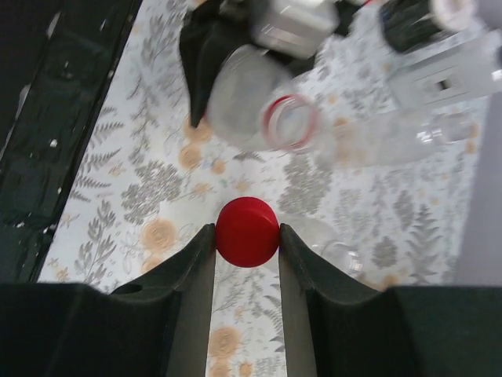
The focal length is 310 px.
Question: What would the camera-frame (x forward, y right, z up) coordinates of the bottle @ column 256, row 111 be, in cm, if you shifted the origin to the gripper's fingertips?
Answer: (3.3, 0.5, 6.6)

